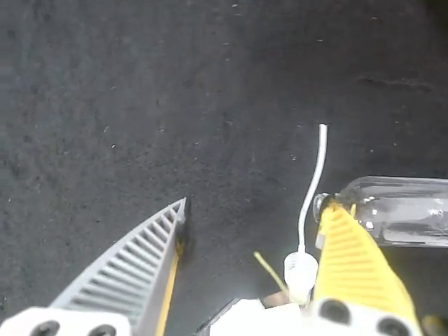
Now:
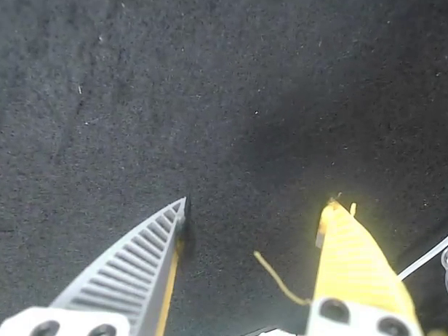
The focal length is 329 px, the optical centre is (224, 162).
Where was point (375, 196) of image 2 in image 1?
[245, 175]
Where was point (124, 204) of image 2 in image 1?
[71, 251]
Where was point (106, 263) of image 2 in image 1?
on the gripper
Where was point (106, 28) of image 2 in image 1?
out of view
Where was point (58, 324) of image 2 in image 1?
on the gripper
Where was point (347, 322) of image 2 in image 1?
on the gripper
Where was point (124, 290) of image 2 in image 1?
on the gripper
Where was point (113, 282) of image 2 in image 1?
on the gripper
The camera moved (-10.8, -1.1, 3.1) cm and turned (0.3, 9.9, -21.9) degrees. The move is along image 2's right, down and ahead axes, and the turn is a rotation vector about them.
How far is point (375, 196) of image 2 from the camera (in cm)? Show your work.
In image 1: (245, 175)
Lens distortion: small
Without the rotation = (245, 175) rotated by (-0.3, -9.9, 21.9) degrees = (183, 173)
Disparity in x = 183 - 375 = -192 px
Pixels from centre = 183 - 224 = -41 px
Depth = (focal length * move right - pixels from centre * move ahead) / disparity = (329 * (-10.8) - (-41) * 3.1) / (-192) = (-3553.2 - (-127.1)) / (-192) = -3426.1 / (-192) = 17.8 cm
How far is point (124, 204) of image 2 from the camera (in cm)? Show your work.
In image 1: (71, 251)
Lens distortion: small
Without the rotation = (71, 251) rotated by (-0.3, -9.9, 21.9) degrees = (-30, 181)
Disparity in x = -30 - 124 = -154 px
Pixels from centre = -30 - 224 = -254 px
Depth = (focal length * move right - pixels from centre * move ahead) / disparity = (329 * (-10.8) - (-254) * 3.1) / (-154) = (-3553.2 - (-787.4)) / (-154) = -2765.8 / (-154) = 18.0 cm
